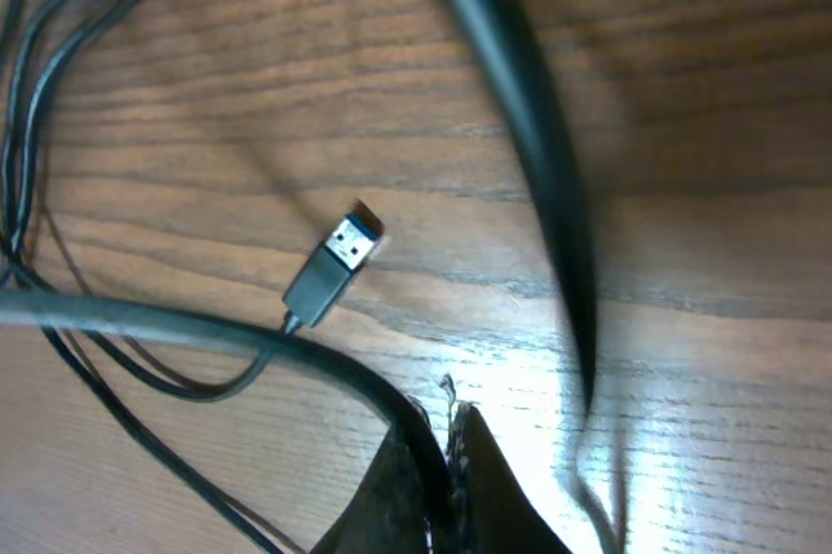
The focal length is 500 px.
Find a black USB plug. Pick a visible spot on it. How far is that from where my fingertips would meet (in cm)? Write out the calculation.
Where the fingertips would meet: at (428, 458), depth: about 9.5 cm
Black USB plug: at (336, 260), depth: about 15.6 cm
Ahead = object depth - fingertip depth = 15.6 - 9.5 = 6.1 cm
Right of the fingertips: about -2.9 cm
Down from the fingertips: about -3.9 cm
Distance = sqrt(ahead^2 + right^2 + down^2) = sqrt(6.1^2 + (-2.9)^2 + (-3.9)^2) = 7.8 cm
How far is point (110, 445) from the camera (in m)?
0.238
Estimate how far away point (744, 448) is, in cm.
12.6
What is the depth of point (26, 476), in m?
0.278
